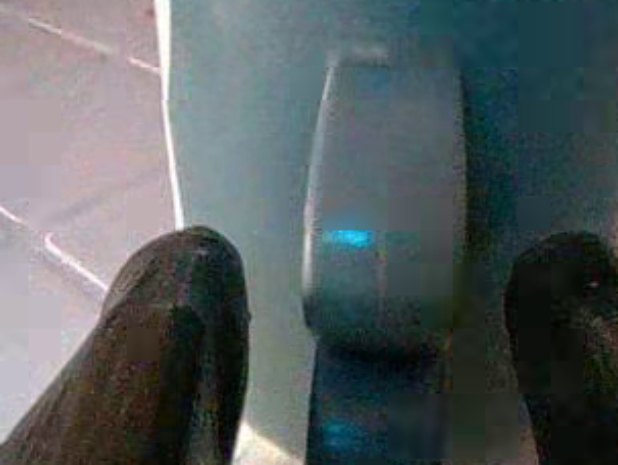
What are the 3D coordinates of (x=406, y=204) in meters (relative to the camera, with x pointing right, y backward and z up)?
(0.010, -0.087, 0.003)

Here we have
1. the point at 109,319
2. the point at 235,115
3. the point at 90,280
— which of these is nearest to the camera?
the point at 109,319

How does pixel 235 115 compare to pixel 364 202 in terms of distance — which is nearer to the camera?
pixel 364 202

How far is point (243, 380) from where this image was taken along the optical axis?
0.091m

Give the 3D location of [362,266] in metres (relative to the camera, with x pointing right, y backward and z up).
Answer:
(0.005, -0.085, -0.003)

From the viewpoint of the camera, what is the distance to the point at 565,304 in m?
0.080

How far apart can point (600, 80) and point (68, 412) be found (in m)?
0.081

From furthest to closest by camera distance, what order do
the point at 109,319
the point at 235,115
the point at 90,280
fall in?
1. the point at 90,280
2. the point at 235,115
3. the point at 109,319

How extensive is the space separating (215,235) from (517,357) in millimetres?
37

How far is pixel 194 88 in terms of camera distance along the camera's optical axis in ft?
0.393

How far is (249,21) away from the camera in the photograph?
106 millimetres

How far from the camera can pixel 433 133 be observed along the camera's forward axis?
0.312 ft

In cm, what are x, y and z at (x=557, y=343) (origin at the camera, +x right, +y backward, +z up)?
(2.5, -8.1, -1.1)

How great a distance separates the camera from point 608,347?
0.072 metres

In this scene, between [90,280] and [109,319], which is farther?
[90,280]

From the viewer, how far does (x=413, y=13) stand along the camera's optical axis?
0.100 metres

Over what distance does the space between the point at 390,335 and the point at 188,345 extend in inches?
0.91

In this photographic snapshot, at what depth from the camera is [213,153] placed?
0.124 metres

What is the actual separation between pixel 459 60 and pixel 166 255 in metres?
0.045

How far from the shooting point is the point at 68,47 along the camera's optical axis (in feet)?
1.242

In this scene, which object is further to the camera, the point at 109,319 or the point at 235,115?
the point at 235,115

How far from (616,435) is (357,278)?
29 millimetres
